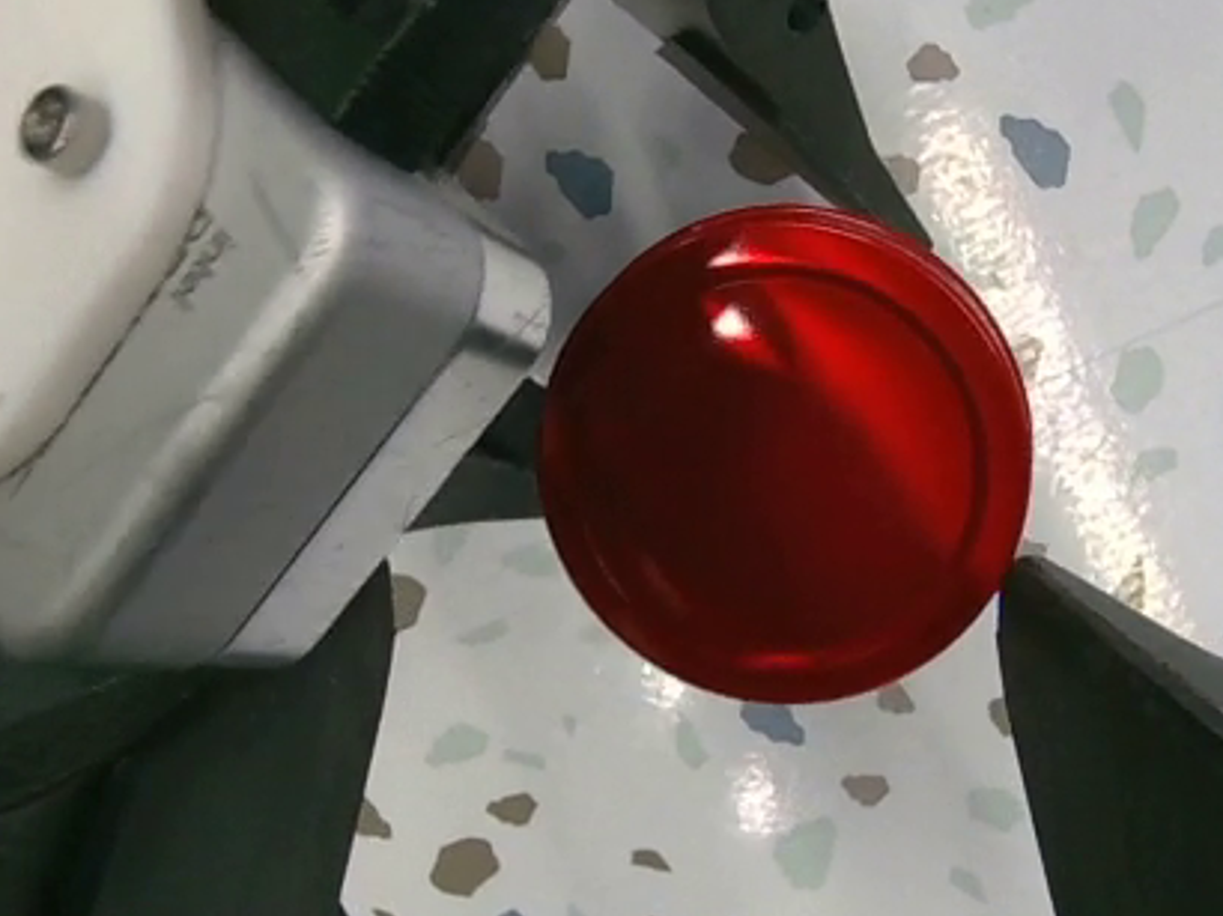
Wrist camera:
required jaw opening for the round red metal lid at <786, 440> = 6.2 cm
